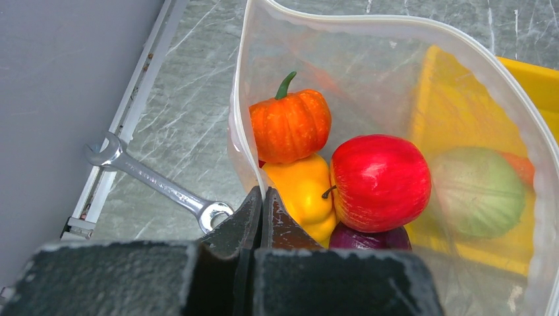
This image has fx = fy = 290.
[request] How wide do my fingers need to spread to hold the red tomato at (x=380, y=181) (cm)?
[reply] About 7.2 centimetres
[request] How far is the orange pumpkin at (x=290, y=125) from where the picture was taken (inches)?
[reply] About 8.9 inches
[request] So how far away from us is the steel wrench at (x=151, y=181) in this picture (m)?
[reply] About 0.357 metres
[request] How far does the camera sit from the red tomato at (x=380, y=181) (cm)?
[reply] About 19.5 centimetres
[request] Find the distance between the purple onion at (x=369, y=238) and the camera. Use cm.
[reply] About 22.3 centimetres
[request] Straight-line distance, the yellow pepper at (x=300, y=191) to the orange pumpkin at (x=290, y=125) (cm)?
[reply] About 5.3 centimetres
